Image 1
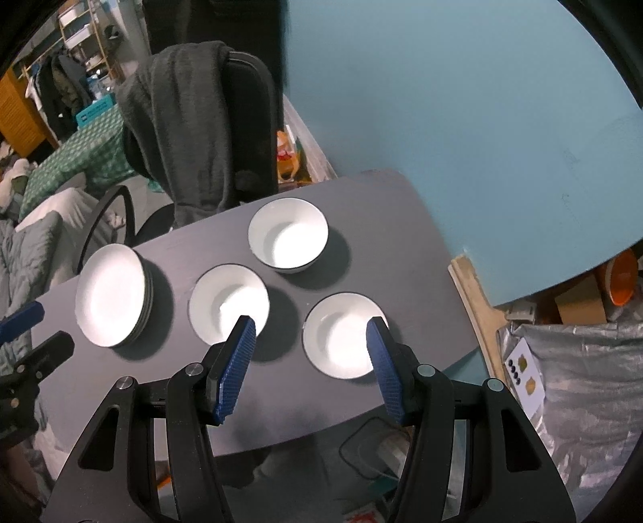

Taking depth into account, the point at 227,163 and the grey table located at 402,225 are 0.361 meters apart.
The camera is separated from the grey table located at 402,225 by 0.400 meters.
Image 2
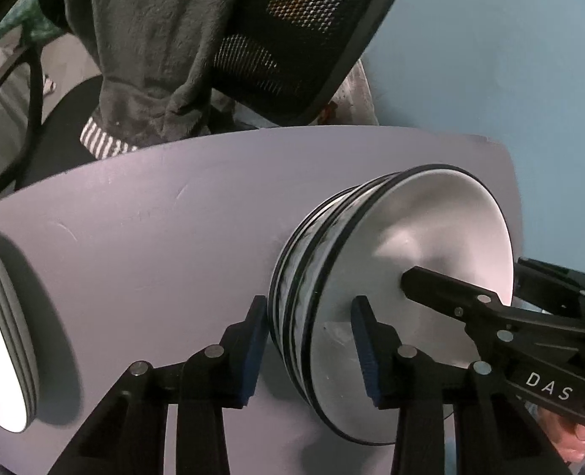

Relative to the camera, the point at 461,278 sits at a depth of 0.115 meters.
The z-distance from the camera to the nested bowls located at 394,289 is 0.133 meters.
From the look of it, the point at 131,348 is 0.132 meters from the camera.
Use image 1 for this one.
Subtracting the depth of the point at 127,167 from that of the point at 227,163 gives -0.669 meters.
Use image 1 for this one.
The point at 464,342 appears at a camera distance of 0.333 meters.
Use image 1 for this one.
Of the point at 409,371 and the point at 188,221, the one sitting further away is the point at 188,221.
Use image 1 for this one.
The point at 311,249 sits 0.361 meters from the camera.
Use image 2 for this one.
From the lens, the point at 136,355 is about 0.133 meters away.
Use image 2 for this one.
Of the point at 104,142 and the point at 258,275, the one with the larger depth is the point at 104,142.
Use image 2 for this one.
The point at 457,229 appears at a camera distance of 0.106 meters.
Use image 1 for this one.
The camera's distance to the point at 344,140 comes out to 0.634 meters.
